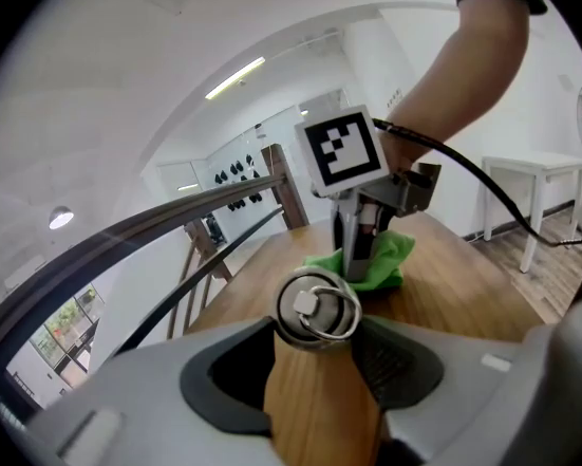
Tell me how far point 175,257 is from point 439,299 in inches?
88.42

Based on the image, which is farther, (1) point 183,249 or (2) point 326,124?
(1) point 183,249

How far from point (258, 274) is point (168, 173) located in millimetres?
3624

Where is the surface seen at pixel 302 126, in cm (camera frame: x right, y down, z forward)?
(0.7, -8.3, 11.1)

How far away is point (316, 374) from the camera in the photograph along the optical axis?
13.7 centimetres

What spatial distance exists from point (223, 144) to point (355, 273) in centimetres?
407.5

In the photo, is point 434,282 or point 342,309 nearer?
point 342,309

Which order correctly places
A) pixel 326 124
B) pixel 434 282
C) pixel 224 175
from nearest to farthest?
pixel 326 124
pixel 434 282
pixel 224 175

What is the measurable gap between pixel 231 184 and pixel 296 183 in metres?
2.736

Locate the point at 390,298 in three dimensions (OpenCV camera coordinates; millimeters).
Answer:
(139, 92, 187)

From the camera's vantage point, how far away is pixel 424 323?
130mm

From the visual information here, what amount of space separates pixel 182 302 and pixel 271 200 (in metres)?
2.619

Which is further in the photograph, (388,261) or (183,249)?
(183,249)

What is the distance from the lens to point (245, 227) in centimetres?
398.8

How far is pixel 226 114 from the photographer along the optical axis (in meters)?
2.955

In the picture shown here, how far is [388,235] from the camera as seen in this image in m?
0.180

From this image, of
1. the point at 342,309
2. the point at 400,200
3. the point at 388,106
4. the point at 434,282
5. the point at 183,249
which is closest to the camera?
the point at 342,309

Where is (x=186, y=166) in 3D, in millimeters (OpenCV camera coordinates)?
(-2361, -1495, 3174)

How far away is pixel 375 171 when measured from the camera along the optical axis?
11.3cm

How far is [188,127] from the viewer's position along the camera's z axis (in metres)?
3.134

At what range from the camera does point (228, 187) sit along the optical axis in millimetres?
663

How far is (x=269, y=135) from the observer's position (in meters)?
3.015

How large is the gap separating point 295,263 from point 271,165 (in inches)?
42.94
